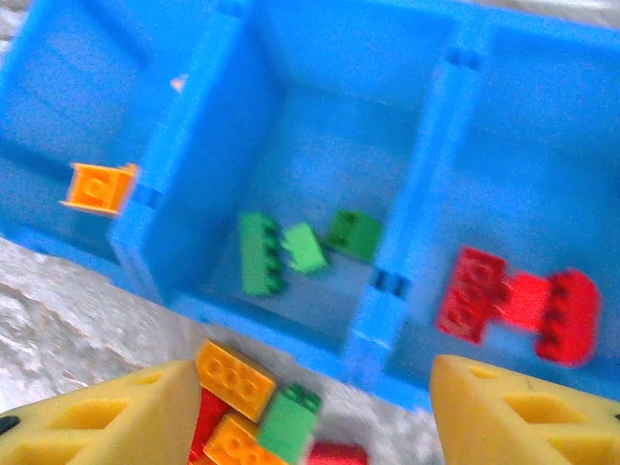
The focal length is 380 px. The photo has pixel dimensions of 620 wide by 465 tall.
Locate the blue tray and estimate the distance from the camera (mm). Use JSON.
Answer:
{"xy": [426, 145], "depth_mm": 206}

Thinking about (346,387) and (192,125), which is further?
(346,387)

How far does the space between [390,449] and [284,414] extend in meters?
0.086

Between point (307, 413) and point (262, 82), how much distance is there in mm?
253

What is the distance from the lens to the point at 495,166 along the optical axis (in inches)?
12.04

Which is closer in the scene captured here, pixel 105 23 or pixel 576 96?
pixel 576 96

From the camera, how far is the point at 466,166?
0.309m

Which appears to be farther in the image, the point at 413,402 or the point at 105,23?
the point at 105,23

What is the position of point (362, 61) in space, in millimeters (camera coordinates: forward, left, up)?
(301, -41, 137)

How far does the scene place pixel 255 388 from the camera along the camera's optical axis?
0.282 meters

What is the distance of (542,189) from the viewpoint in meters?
0.297

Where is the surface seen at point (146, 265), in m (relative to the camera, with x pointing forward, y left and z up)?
(0.234, 0.102, -0.020)

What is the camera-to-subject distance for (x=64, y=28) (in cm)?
29.0

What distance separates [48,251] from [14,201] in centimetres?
4.8

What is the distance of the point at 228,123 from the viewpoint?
0.271 metres

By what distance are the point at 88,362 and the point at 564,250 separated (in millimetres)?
405

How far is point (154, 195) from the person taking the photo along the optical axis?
0.744 ft

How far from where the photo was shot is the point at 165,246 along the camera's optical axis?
0.244m

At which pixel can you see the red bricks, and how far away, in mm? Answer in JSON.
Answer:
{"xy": [518, 305], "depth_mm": 227}
